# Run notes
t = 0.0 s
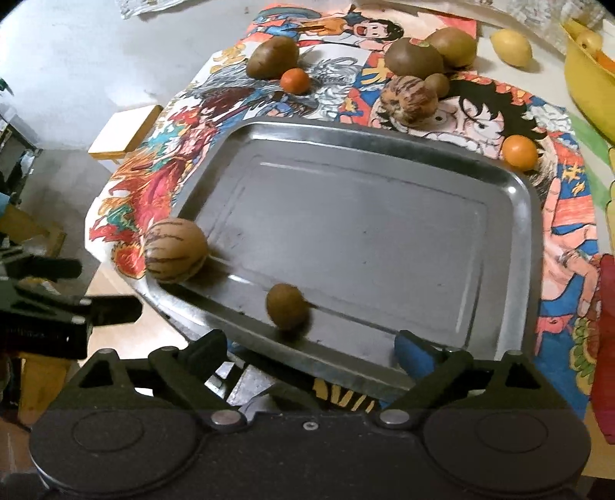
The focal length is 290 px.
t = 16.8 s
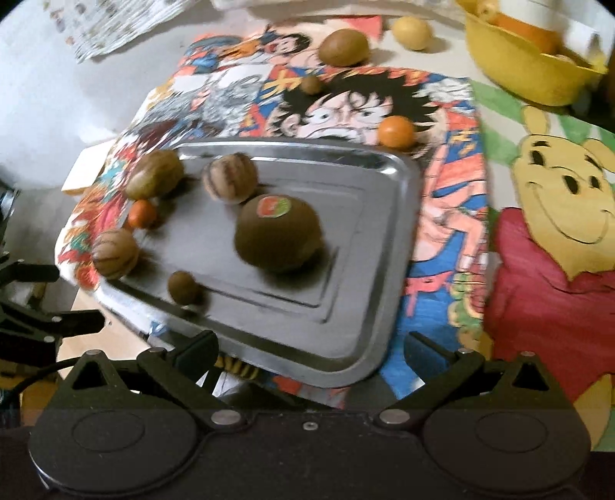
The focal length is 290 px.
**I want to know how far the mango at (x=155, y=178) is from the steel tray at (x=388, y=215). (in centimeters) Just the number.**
23.4

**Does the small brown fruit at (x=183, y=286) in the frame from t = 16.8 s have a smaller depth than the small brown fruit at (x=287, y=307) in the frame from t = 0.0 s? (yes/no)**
no

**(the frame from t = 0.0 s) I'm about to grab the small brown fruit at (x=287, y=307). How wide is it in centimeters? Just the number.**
2.6

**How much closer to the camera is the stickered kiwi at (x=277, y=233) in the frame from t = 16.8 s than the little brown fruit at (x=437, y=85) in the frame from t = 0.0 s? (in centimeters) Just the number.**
4.3

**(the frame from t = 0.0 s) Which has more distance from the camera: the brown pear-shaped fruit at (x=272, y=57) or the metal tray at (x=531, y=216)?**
brown pear-shaped fruit

